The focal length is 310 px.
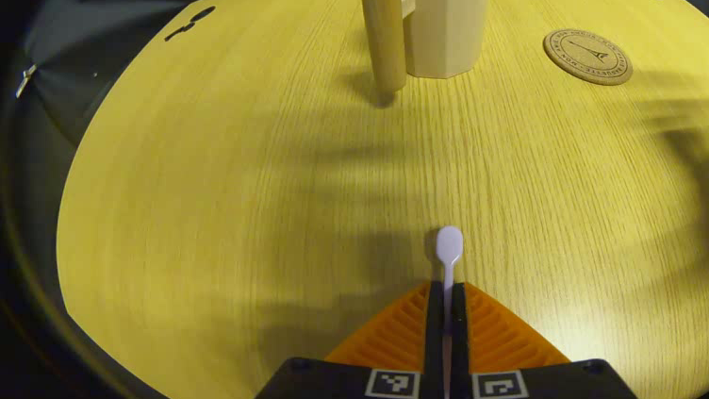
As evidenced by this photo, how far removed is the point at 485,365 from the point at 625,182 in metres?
0.164

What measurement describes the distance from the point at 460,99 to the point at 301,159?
0.124 m

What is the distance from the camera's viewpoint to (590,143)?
15.5 cm

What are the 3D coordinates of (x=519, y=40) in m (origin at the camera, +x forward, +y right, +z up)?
(0.210, 0.142, 0.168)

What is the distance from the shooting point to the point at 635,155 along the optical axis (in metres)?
0.140

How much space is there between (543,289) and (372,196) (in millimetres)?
116

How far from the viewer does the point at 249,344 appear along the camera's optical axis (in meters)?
0.165

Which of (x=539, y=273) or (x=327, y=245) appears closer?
(x=539, y=273)

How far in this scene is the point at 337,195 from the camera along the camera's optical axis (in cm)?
18.9

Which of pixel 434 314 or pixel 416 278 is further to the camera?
pixel 416 278

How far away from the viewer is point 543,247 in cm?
14.1

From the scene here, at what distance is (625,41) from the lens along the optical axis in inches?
7.09

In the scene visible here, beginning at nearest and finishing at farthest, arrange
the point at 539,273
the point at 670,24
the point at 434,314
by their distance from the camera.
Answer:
the point at 434,314, the point at 539,273, the point at 670,24

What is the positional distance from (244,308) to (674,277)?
27.3 cm

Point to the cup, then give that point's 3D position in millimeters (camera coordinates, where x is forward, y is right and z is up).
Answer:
(439,10), at (151, 45, 135)

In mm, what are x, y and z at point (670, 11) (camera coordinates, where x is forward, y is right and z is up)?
(179, 479, 343)

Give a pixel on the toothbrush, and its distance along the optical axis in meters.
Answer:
[450, 245], 0.152 meters

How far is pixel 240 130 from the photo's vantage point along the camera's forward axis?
23.8cm

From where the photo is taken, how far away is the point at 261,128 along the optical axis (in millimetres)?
232
